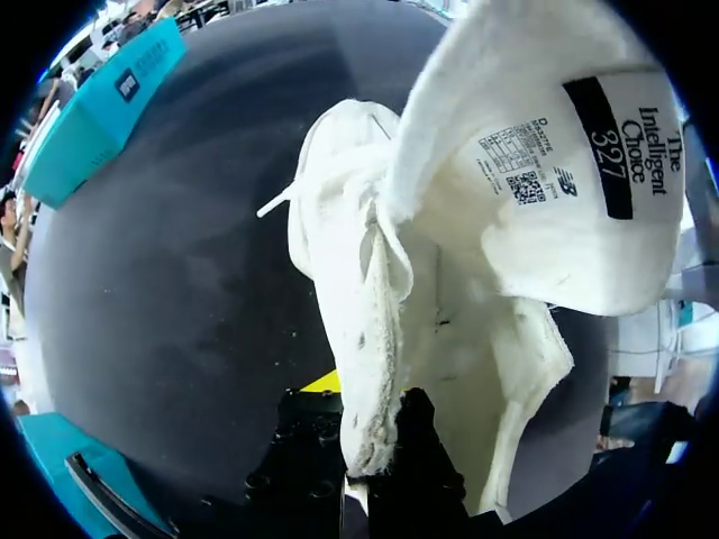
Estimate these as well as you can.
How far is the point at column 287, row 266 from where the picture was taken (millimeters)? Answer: 168mm
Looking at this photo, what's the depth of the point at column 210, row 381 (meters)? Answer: 0.145m
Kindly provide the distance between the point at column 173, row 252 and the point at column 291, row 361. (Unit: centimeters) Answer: 14.1cm
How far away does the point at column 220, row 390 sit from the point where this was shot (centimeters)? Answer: 14.5cm
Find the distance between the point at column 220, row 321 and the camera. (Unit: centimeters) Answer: 15.6cm
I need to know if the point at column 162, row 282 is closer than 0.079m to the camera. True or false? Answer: false
